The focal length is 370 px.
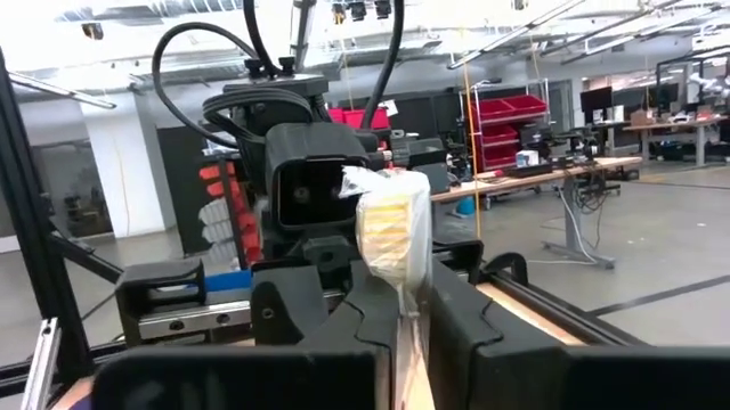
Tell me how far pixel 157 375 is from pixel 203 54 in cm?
543.1

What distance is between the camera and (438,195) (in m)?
2.271

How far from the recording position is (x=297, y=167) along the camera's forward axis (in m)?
0.178

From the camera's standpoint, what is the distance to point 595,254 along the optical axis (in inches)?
111.60

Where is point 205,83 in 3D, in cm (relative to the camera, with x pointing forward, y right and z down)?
(496.8, -217.9, -166.9)

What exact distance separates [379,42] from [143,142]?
347.0 cm

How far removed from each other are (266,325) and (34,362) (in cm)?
58.5

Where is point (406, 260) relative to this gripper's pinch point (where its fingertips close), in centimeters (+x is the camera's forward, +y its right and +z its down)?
(-2.1, -0.1, -0.6)

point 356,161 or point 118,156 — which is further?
point 118,156

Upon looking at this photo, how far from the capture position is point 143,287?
16.5 centimetres

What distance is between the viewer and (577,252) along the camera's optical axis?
2863 mm

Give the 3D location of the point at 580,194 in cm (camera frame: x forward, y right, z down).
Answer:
(287.1, 167.3, -9.8)

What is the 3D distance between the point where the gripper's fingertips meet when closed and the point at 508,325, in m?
0.047

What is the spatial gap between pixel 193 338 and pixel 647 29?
257.39 inches

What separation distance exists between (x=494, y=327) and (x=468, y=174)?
2.637 meters

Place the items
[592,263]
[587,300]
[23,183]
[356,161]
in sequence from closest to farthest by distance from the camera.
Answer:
[356,161], [23,183], [587,300], [592,263]

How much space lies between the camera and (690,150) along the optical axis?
4952mm

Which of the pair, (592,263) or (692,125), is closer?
(592,263)

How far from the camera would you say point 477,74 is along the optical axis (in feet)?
16.988

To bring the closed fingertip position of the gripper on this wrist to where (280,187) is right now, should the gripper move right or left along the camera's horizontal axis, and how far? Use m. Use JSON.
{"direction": "left", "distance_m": 0.053}

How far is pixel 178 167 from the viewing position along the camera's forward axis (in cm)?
422.6

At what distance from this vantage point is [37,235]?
54.0 cm

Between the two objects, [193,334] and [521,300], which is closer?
[193,334]

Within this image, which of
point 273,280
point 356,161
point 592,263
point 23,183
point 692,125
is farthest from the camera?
point 692,125

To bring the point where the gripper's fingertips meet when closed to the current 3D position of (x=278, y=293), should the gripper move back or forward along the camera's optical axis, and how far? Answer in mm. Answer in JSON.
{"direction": "forward", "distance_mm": 50}

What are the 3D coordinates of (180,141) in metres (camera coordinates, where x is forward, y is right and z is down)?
(4.232, -2.146, -0.750)

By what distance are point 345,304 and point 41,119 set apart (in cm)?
615.4
